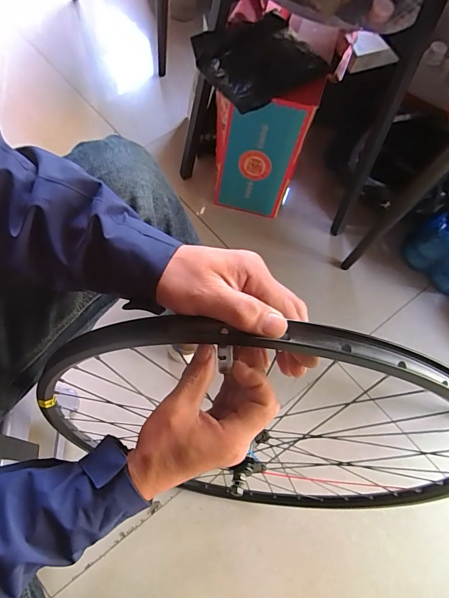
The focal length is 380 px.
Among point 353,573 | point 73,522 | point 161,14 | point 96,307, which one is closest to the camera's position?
point 73,522

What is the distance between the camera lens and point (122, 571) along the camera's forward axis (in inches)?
24.29

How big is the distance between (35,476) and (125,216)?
243 mm

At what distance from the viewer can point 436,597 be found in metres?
0.662

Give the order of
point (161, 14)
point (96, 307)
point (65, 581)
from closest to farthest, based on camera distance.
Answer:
point (96, 307) < point (65, 581) < point (161, 14)

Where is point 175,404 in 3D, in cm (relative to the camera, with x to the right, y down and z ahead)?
(-4.2, 9.0, 30.0)

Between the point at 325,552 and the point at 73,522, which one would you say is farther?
the point at 325,552

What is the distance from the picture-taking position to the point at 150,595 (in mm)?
601

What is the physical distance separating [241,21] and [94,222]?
0.775m

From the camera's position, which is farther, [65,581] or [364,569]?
[364,569]

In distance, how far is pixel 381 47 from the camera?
3.386ft

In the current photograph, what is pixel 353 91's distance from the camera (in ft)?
3.618

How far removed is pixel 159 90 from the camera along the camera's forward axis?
154.7 cm

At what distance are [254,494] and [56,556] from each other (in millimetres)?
491

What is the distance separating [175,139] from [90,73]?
0.672 meters

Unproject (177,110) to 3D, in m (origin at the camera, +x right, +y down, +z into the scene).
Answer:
(-0.187, -0.641, 1.530)

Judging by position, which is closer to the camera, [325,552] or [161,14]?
[325,552]

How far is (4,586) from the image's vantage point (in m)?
0.262

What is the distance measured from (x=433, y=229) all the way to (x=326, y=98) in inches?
17.23

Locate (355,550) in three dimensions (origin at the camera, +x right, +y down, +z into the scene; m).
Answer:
(0.254, 0.492, 0.683)

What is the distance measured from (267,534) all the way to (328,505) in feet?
0.470

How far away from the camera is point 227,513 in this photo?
0.692 metres

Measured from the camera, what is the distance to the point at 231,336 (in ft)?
0.969
